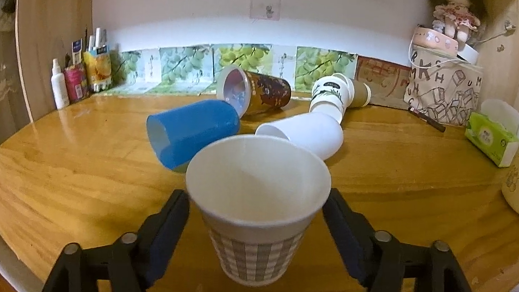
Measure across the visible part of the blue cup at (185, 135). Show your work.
True size ≈ 11.2 cm
Edges: (151, 145), (239, 120)
Size in pixels = √((239 − 151)² + (145 − 120)²) = 91 px
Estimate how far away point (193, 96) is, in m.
0.47
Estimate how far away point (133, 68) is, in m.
0.57
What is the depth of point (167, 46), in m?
0.53
